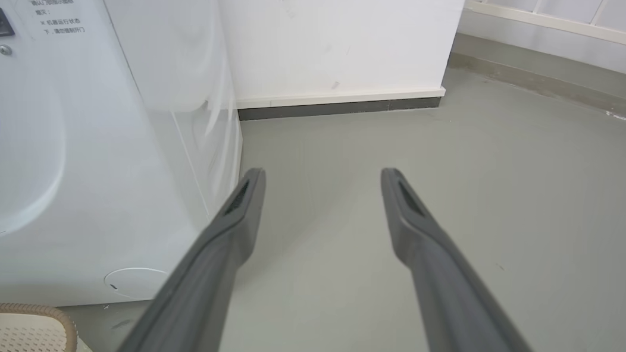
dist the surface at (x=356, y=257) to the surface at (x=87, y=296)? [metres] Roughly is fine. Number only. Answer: 0.47
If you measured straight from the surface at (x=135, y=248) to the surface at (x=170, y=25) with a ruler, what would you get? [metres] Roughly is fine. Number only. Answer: 0.30
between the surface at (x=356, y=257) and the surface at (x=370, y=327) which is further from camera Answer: surface at (x=356, y=257)
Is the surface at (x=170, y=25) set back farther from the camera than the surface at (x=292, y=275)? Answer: No.
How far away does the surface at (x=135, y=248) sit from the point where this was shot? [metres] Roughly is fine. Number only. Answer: 0.41
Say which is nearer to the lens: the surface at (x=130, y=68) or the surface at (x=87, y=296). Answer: surface at (x=130, y=68)
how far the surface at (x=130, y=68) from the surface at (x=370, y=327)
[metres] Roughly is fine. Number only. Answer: 0.51
